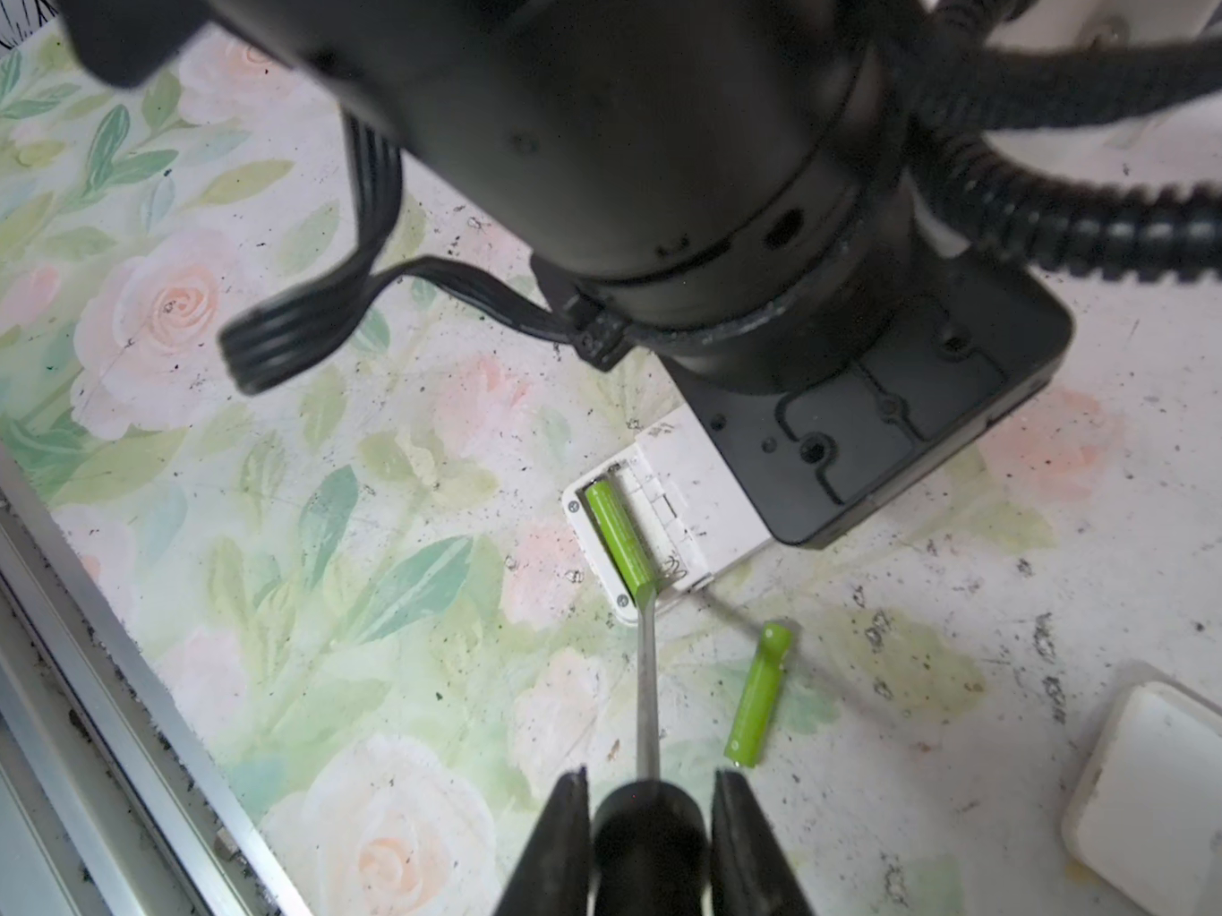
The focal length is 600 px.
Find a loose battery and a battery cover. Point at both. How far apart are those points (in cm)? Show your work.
Loose battery: at (757, 692), depth ≈ 19.6 cm
Battery cover: at (1156, 795), depth ≈ 17.6 cm
Gap in the image plane ≈ 11.5 cm
Depth gap = 19.6 − 17.6 = 2.0 cm
Distance = √(gap in the image plane² + depth gap²) = √(11.5² + 2.0²) = 11.7 cm
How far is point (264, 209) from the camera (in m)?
0.320
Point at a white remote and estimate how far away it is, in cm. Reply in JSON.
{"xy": [681, 491], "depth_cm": 20.3}
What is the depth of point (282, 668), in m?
0.231
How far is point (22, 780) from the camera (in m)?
0.233
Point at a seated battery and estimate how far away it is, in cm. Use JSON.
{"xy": [619, 544], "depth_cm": 20.6}
